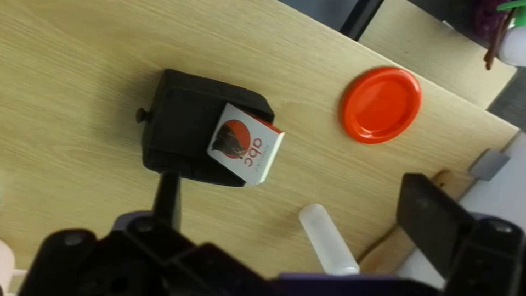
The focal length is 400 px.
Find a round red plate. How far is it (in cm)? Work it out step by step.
Pixel: (382, 98)
Edge pixels: (350, 135), (410, 74)
Size in the image = sqrt((410 - 350)**2 + (135 - 74)**2) = 86 px
Actual size ~ 13.5 cm
Distance from the camera = focal length * actual size / size in the image = 400 * 13.5 / 86 = 62.8 cm
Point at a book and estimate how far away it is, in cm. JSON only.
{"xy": [245, 140], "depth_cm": 60.1}
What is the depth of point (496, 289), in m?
0.084
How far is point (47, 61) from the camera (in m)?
0.569
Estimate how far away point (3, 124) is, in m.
0.606
